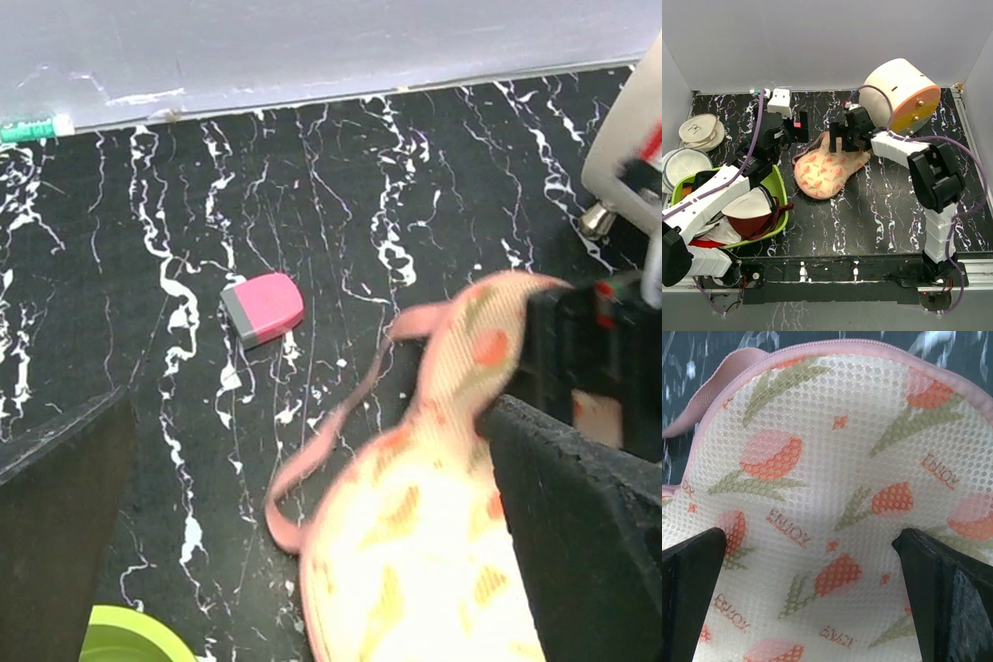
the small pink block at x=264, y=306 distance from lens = 42.1cm
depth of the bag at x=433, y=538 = 33.4cm
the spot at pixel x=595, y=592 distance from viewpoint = 9.2cm
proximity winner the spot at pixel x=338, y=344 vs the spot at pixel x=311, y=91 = the spot at pixel x=338, y=344
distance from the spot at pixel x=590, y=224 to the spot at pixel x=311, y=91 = 27.0cm
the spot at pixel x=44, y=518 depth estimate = 10.0cm
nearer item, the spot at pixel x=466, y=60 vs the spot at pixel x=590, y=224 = the spot at pixel x=590, y=224
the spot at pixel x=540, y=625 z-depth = 11.5cm
